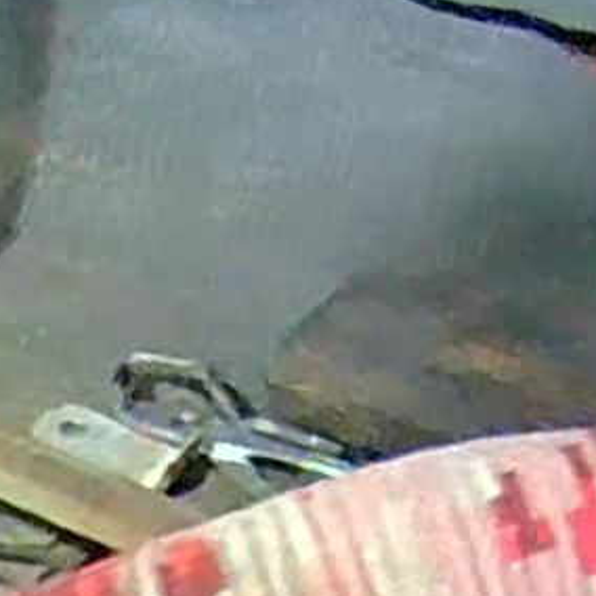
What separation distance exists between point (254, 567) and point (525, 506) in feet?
0.171

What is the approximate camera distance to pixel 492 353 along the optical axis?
64.2 cm

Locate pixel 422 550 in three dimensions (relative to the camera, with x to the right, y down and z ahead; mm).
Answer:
(23, 46, 247)

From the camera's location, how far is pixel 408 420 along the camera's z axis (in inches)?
24.84

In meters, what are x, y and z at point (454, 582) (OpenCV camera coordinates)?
(0.028, 0.051, 0.244)

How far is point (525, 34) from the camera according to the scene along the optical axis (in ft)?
2.288

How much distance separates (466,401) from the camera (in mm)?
649

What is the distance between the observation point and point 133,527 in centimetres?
50.6

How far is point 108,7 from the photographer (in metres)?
0.790

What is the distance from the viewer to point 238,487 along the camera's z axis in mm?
619

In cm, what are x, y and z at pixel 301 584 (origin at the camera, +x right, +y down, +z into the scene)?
(0.0, 5.2, 24.5)

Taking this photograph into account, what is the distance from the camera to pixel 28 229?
2.726ft

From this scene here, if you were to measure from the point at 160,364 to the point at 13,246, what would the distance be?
22.5cm

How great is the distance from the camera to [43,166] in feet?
2.719
